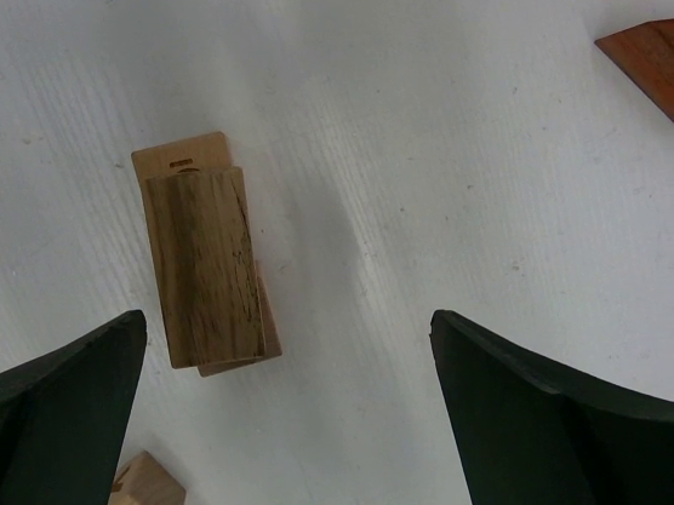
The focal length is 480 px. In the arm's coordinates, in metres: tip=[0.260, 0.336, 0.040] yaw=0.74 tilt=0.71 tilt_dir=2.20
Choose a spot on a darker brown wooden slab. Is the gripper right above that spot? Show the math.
Darker brown wooden slab: pixel (640, 50)
Spot straight below the gripper: (279, 270)
Error right in the picture ≈ 0.142 m
Error up in the picture ≈ 0.091 m
Picture right, in the arm's axes = (cos(yaw), sin(yaw)) = (cos(0.74), sin(0.74)) = (0.738, 0.674)
Picture up, in the arm's axes = (-sin(yaw), cos(yaw)) = (-0.674, 0.738)
Move = error right · picture right + error up · picture up = 0.142 · (0.738, 0.674) + 0.091 · (-0.674, 0.738) = (0.043, 0.163) m
New position = tip + move = (0.260, 0.336) + (0.043, 0.163) = (0.303, 0.499) m
Length of the move = √(0.043² + 0.163²) = 0.169 m
Lined up (within 0.02 m)? 0.169 ≥ 0.02, so no
